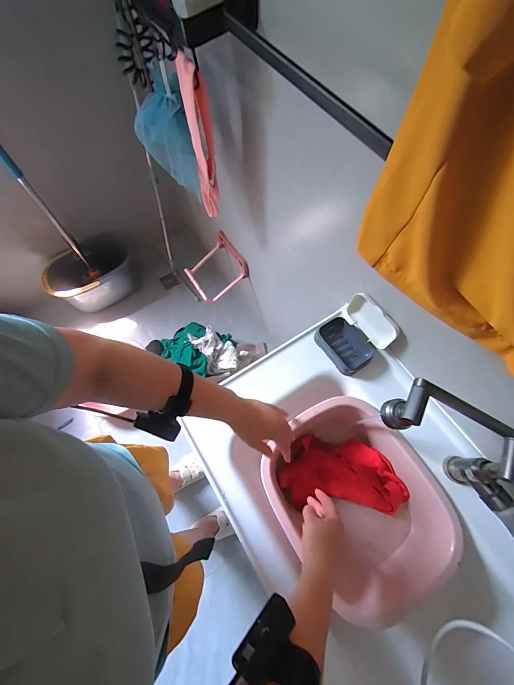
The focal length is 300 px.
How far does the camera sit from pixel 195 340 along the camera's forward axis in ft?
4.373

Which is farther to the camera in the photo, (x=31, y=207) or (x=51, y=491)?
(x=31, y=207)

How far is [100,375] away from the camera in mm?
365

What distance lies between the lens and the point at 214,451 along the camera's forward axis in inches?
23.67

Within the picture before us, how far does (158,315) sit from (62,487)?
4.855ft

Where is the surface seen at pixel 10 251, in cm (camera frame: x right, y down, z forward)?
(-113.8, -41.8, 137.7)

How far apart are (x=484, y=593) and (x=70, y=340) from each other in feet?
2.709

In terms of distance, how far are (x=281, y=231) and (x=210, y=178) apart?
496 millimetres

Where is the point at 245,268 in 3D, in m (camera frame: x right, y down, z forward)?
(-0.046, -0.306, 1.225)

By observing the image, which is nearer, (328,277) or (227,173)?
(227,173)

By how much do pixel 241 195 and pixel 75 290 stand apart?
0.899 metres

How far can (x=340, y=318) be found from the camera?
2.242 feet

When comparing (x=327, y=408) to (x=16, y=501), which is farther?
(x=327, y=408)

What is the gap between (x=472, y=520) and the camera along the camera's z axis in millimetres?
593

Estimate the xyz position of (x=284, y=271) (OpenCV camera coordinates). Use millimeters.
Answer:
(127, -326, 1361)

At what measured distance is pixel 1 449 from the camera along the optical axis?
19.5cm

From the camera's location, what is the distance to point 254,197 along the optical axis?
1.087 m

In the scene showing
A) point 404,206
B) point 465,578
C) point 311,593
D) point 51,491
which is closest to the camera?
point 51,491

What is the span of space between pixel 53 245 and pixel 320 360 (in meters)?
1.385

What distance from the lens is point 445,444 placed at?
0.594 meters

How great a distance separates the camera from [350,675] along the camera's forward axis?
580 millimetres

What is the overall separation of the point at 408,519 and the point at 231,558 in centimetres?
83.1

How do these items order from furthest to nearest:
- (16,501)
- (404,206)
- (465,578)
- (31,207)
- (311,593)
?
(31,207), (465,578), (311,593), (404,206), (16,501)
